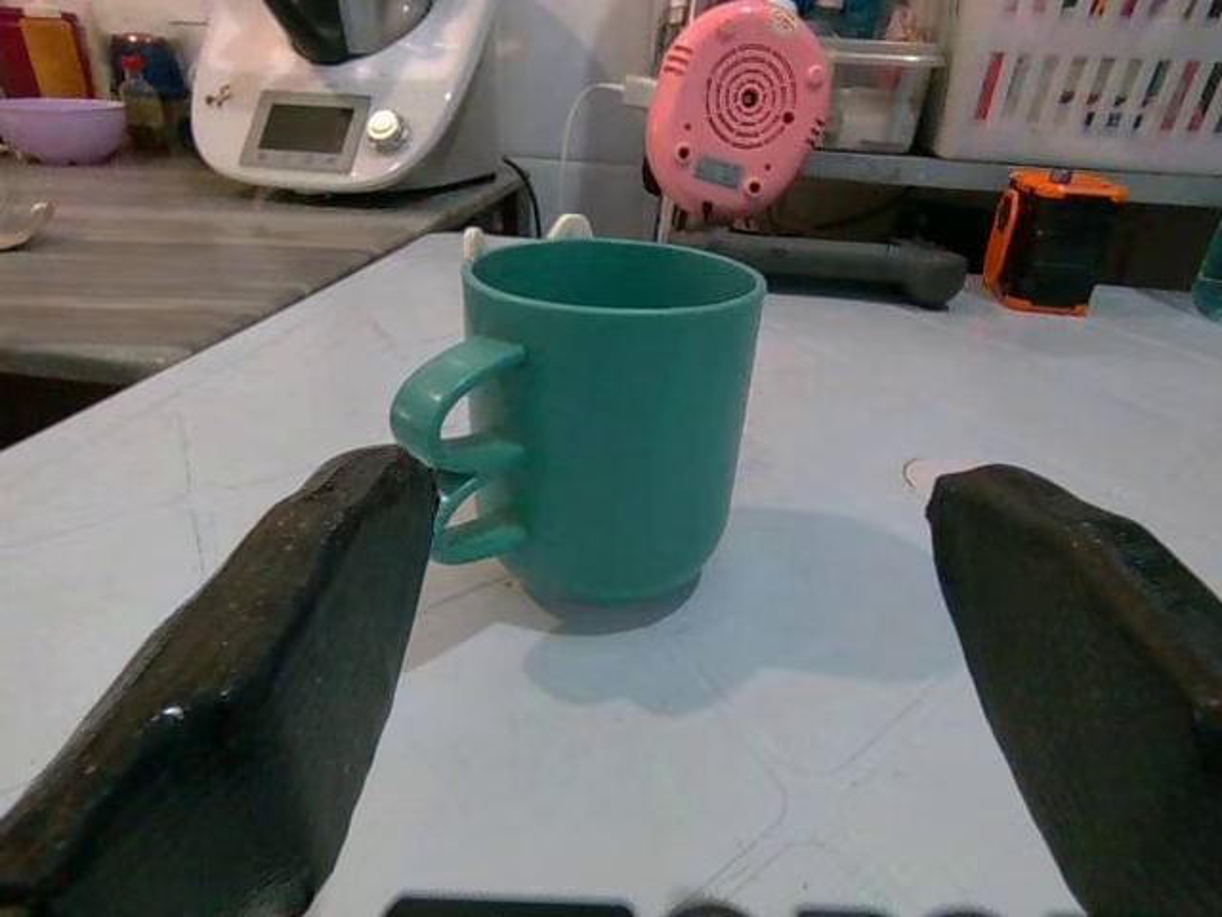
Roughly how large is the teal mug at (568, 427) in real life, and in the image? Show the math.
Real span: about 10.7 cm
Edge pixels: (524, 584), (622, 242)
Span in pixels = sqrt((622 - 524)^2 + (584 - 242)^2) = 356 px
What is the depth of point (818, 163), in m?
0.614
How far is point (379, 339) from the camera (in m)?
0.430
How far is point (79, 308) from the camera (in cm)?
45.1
